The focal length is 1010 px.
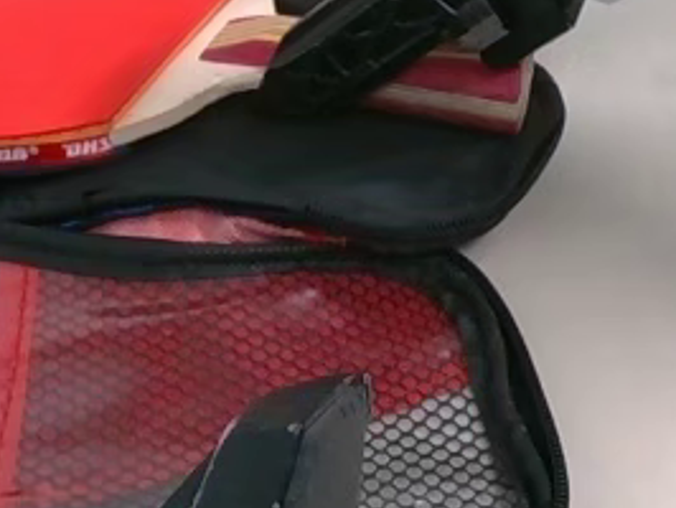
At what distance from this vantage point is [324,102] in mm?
298

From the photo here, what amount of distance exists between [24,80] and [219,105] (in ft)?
0.177

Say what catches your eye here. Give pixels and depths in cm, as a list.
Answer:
- case (171,382): 23.6 cm

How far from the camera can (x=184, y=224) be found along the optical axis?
26.8cm

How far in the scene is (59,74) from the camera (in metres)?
0.304

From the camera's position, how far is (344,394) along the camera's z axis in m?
0.099

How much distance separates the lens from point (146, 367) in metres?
0.240

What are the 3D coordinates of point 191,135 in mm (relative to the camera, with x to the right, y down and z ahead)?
(-40, -32, 297)

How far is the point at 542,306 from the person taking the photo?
251mm

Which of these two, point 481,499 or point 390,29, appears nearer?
point 481,499

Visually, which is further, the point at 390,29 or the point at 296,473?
the point at 390,29

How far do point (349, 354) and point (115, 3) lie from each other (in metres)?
0.159

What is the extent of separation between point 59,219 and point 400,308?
0.093 meters

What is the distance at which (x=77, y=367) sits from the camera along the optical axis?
0.798 ft

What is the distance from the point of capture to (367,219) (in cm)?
25.4

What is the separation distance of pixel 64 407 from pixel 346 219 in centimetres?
7.8

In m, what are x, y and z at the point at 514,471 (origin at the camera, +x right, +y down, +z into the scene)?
(0.037, 0.046, 0.207)
